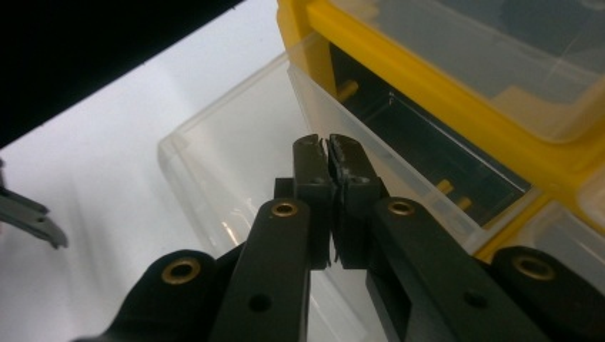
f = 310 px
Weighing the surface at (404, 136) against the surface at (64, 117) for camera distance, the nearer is the surface at (404, 136).
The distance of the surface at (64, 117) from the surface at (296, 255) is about 37.9 centimetres.
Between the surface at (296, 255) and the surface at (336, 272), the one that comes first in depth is the surface at (296, 255).
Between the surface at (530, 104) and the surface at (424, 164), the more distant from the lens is the surface at (424, 164).
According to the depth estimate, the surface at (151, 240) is 23.9 centimetres from the camera.
